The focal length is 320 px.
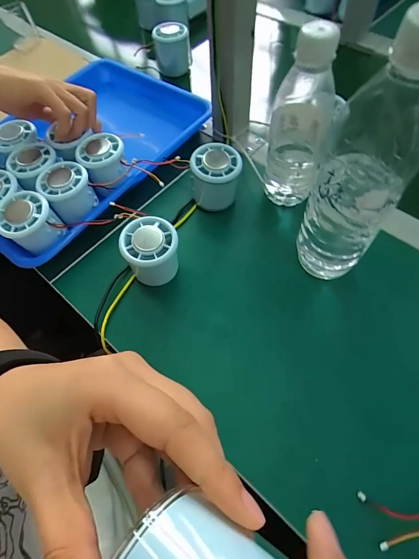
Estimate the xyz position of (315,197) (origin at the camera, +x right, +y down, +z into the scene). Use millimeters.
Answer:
(91, -70, 271)

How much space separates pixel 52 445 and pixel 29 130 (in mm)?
398

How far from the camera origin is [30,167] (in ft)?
1.176

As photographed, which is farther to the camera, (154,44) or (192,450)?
(154,44)

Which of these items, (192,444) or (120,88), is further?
(120,88)

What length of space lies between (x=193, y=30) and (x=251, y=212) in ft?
1.508

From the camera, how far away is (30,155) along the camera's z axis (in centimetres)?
37.6

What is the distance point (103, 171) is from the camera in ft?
1.208

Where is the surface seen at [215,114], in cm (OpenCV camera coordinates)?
(0.8, -22.6, 43.4)

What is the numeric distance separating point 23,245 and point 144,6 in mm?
513

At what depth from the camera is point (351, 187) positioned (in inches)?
8.94

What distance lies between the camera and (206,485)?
0.386 feet

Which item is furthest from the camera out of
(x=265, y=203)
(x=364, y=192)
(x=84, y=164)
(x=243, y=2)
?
(x=265, y=203)

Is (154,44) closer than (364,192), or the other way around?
(364,192)

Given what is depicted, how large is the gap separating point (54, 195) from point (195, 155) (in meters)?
0.159

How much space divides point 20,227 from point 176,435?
292 millimetres

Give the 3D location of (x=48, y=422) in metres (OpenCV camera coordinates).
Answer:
(-0.069, 0.061, 0.136)

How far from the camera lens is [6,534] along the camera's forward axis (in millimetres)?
201

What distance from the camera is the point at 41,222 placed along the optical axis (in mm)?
332

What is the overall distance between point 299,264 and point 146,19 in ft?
1.892

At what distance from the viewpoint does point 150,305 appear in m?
0.357

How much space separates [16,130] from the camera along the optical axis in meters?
0.396

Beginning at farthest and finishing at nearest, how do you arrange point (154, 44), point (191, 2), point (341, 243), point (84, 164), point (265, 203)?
point (191, 2) → point (154, 44) → point (265, 203) → point (84, 164) → point (341, 243)
